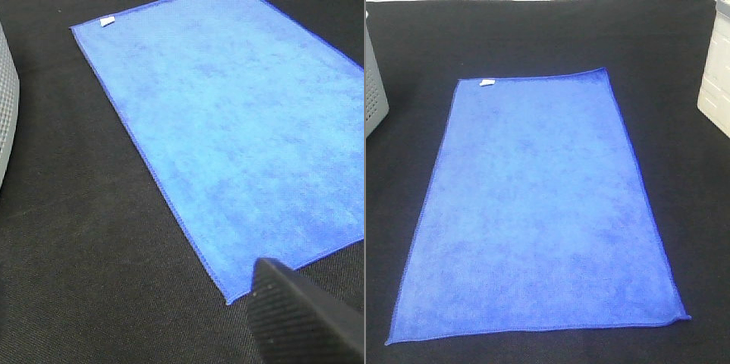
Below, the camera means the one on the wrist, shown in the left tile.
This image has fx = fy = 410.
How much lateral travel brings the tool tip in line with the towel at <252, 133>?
Probably 16.4 centimeters right.
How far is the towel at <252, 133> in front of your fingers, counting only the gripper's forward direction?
That'd be 39.8 centimeters.
